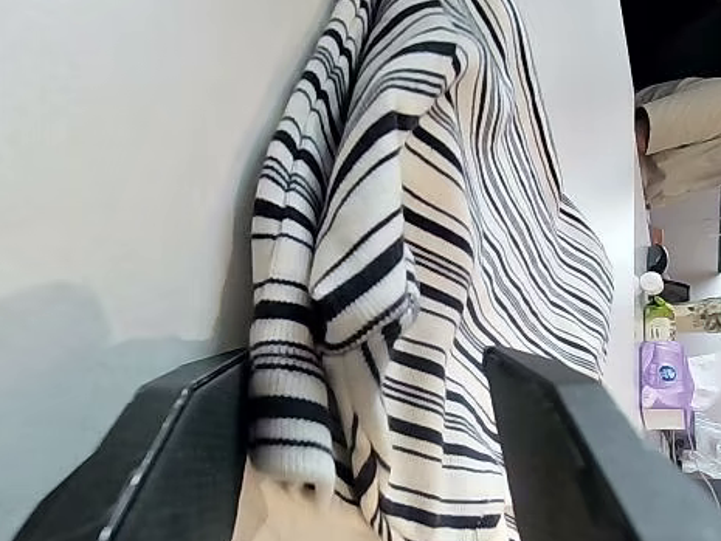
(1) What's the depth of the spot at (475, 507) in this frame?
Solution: about 12.8 centimeters
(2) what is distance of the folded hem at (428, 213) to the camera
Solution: about 12.4 centimeters
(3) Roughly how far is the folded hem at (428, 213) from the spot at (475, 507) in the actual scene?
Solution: about 8.5 centimeters
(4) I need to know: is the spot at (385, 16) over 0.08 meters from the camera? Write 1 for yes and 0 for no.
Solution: 1
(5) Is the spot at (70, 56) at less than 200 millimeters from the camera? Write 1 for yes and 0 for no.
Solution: 1
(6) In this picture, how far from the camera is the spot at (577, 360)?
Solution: about 26.4 centimeters
